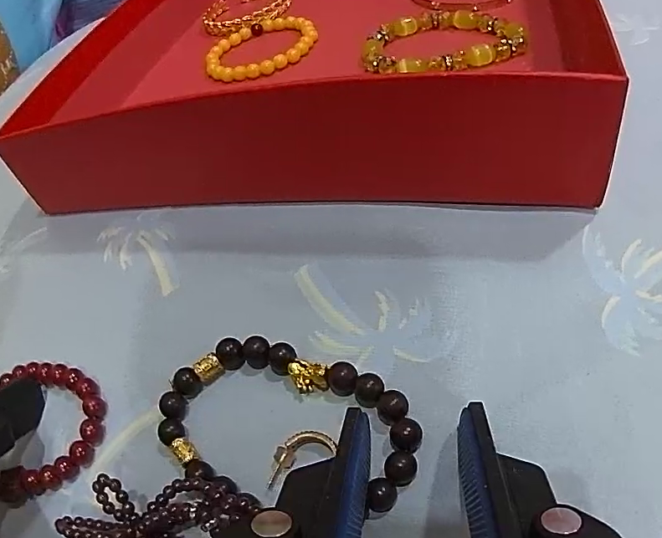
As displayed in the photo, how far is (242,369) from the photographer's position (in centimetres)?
14.7

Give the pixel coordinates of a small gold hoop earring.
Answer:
(304, 447)

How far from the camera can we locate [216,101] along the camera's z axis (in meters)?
0.148

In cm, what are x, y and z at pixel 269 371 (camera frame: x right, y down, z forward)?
(-1.8, 2.9, 14.4)

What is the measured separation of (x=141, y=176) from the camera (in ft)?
0.607

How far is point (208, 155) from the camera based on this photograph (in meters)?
0.168

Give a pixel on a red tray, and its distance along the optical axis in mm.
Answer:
(329, 154), 157 mm

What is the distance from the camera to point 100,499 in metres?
0.129

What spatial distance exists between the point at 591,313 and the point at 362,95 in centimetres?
8.7

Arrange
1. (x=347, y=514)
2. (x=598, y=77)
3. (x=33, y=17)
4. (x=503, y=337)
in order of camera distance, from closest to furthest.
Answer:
(x=347, y=514)
(x=598, y=77)
(x=503, y=337)
(x=33, y=17)

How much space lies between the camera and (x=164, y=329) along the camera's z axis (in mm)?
163

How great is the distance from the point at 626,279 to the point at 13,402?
19.4 cm

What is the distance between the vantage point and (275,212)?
0.594 feet

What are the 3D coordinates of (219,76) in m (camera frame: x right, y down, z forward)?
(-0.059, -0.098, 0.251)

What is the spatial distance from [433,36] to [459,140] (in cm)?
12.5

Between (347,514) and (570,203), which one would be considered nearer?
(347,514)

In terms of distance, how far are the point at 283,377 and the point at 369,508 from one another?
0.045 meters

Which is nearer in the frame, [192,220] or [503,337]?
[503,337]

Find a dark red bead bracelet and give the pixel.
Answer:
(94,413)

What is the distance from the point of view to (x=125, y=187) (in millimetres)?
193

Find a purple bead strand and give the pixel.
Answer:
(161, 522)
